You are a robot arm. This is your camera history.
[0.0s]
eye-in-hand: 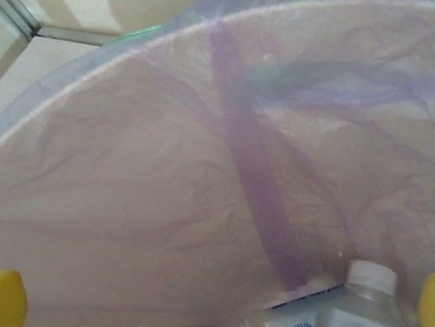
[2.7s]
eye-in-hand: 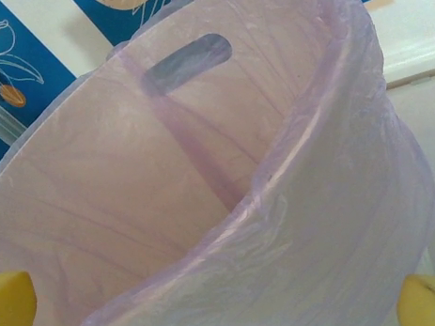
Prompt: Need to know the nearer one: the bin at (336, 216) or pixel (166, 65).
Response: The bin at (336, 216) is nearer the lens.

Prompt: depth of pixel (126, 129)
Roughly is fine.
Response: About 30 centimeters.

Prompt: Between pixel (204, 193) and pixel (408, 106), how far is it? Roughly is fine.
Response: It's about 32 centimeters.

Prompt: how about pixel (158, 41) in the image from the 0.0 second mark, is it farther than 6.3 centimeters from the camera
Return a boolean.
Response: True

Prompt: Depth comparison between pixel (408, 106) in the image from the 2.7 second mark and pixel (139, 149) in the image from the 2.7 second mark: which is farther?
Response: Pixel (408, 106) in the image from the 2.7 second mark.

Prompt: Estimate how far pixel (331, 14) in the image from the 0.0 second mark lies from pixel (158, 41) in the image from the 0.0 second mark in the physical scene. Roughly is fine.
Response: roughly 6 centimeters

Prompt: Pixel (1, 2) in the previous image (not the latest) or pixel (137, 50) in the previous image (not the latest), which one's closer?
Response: Pixel (137, 50) in the previous image (not the latest), it seems.

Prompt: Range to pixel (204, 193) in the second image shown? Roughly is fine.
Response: It's roughly 36 centimeters from the lens.

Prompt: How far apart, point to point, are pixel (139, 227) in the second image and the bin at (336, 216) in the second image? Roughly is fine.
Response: ~25 centimeters

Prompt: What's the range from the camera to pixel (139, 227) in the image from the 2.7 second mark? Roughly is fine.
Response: It's about 34 centimeters away.

